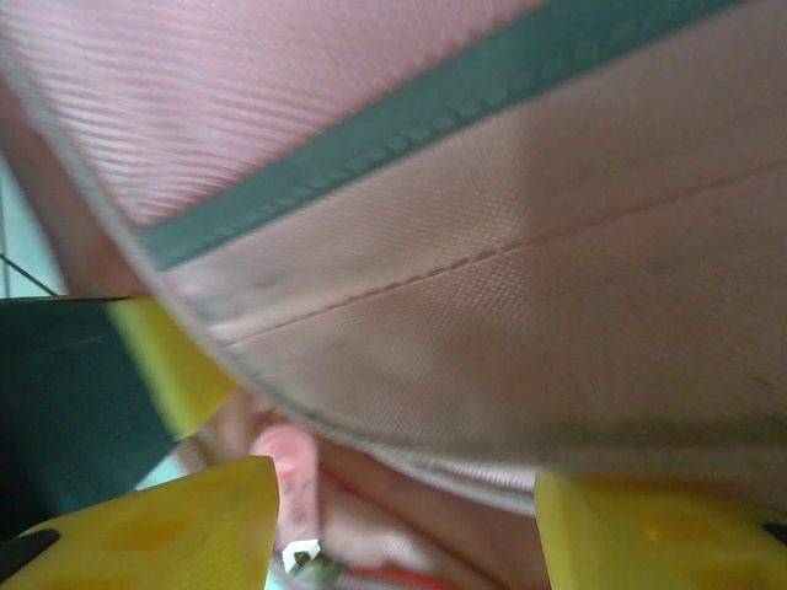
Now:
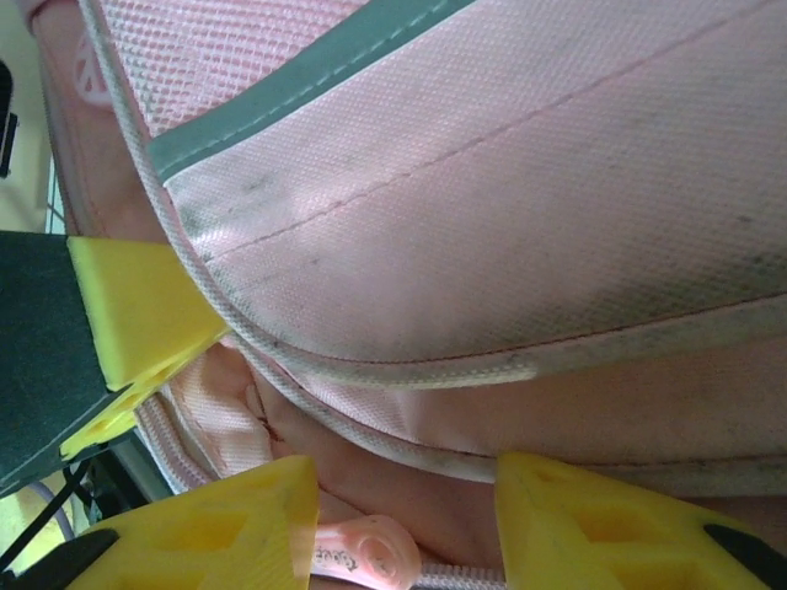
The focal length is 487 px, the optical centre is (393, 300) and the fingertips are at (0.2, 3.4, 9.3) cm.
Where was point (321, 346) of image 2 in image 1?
[355, 421]
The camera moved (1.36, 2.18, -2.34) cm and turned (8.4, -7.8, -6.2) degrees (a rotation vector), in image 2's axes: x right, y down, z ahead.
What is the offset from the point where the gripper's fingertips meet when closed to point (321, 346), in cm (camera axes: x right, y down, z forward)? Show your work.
Match in image 1: (355, 421)
Lens distortion: small
Corrected for the turn = (355, 421) rotated by (-8.4, 7.8, 6.2) degrees = (404, 498)
Shift in y = 498 - 346 = 152 px
Pixels from centre = 498 - 300 = 198 px
Depth = (focal length * move down - pixels from centre * move ahead) / shift = (487 * 2.18 - 198 * (-2.34)) / 152 = (1061.66 - (-463.32)) / 152 = 1524.98 / 152 = 10.0 cm
Right of the camera = (x - centre x) * depth / focal length = (321 - 393) * 10.0 / 487 = -1.5 cm
Down from the camera = (y - centre y) * depth / focal length = (346 - 300) * 10.0 / 487 = 0.9 cm
From the fingertips = (right, down, depth) - fingertips = (-1.5, 0.9, 10.0) - (0.2, 3.4, 9.3) = (-1.7, -2.5, 0.7) cm
Between the fingers? no
